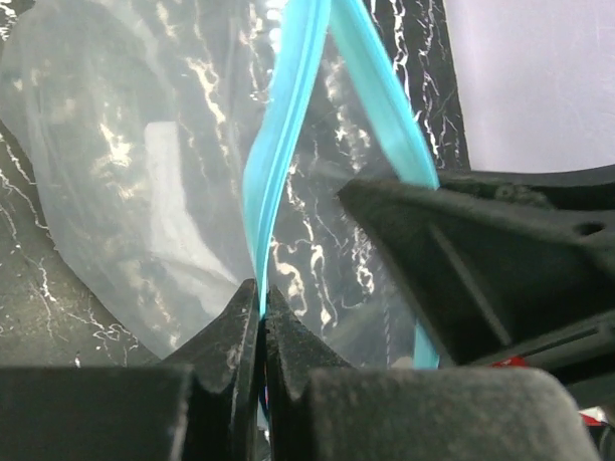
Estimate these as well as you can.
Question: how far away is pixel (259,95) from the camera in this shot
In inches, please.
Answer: Approx. 15.9 in

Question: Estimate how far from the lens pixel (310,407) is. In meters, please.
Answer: Approx. 0.033 m

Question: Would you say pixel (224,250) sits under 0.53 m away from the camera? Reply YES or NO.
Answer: YES

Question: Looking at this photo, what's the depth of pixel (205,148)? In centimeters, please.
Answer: Approx. 37.4 cm

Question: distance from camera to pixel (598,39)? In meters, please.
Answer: Approx. 0.547 m

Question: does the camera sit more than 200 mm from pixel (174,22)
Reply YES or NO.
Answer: YES

